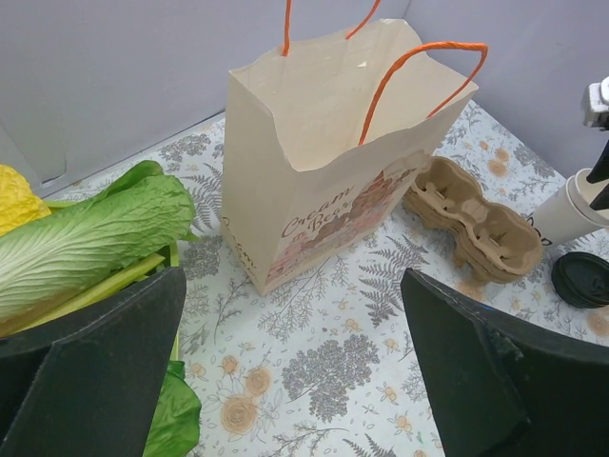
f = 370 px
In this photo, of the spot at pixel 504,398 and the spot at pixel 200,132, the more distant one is the spot at pixel 200,132.
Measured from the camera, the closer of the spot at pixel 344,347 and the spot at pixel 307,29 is the spot at pixel 344,347.
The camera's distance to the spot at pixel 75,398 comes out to 0.08 meters.
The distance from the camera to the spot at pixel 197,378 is 0.43 meters.
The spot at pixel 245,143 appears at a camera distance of 0.32 meters.
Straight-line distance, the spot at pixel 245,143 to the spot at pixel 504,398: 0.28 meters.
